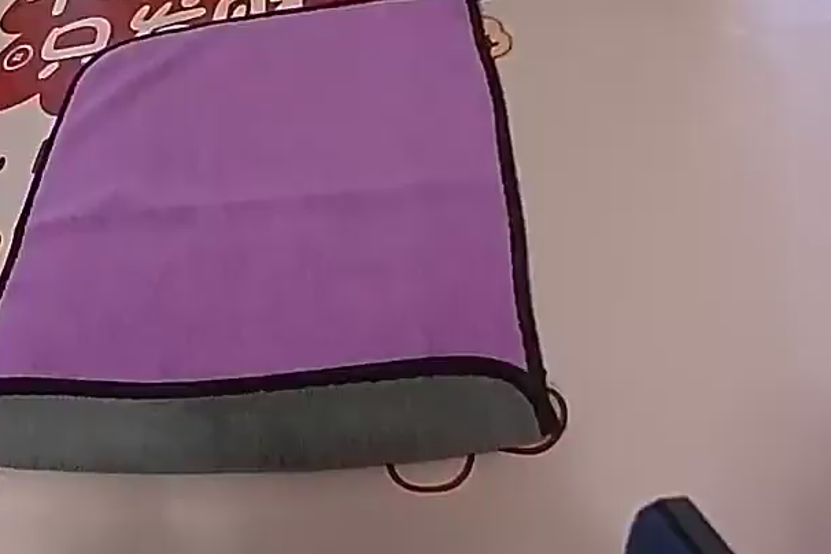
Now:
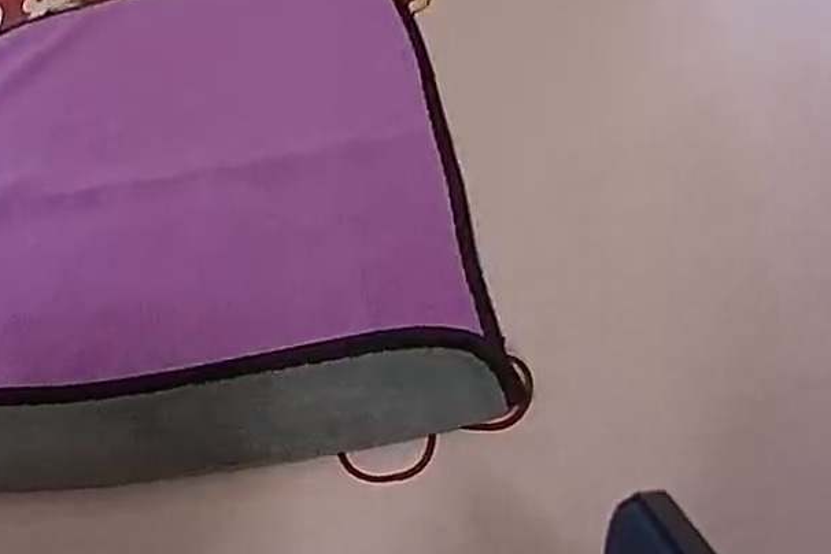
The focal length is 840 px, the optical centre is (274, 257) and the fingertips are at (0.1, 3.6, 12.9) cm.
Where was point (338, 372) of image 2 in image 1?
[391, 391]
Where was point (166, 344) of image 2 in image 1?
[241, 354]
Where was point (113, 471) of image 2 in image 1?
[184, 462]
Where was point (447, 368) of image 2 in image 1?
[488, 396]
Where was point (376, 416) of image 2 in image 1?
[421, 434]
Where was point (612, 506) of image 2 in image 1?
[633, 513]
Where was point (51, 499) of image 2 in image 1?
[127, 484]
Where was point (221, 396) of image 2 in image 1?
[286, 405]
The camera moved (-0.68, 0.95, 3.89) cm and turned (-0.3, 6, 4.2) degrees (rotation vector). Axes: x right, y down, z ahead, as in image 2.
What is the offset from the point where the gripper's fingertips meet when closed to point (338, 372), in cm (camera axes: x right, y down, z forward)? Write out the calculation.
Match in image 1: (391, 391)
Lens distortion: too large to triangulate
Estimated depth ≈ 33.1 cm
Right of the camera = (x - centre x) · depth / focal length = (338 - 274) · 33.1 / 840 = 2.5 cm
Down from the camera = (y - centre y) · depth / focal length = (372 - 257) · 33.1 / 840 = 4.5 cm
Offset = (right, down, depth) - fingertips = (2.5, 4.5, 33.1) - (0.1, 3.6, 12.9) = (2.4, 0.9, 20.2) cm
Between the fingers? no
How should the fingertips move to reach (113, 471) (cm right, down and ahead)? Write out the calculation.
Match in image 1: (184, 462)
Lens distortion: small
With the camera's turn undone = (184, 462) rotated by (0.3, -6, -4.2) degrees = (109, 470)
Shift in x = 109 - 113 = -4 px, too small to triangulate
Estimated depth ≈ 33.5 cm
Right of the camera ≈ -6.7 cm
Down from the camera ≈ 8.8 cm
Offset = (right, down, depth) - fingertips = (-6.7, 8.8, 33.5) - (0.1, 3.6, 12.9) = (-6.8, 5.2, 20.6) cm
Between the fingers? no
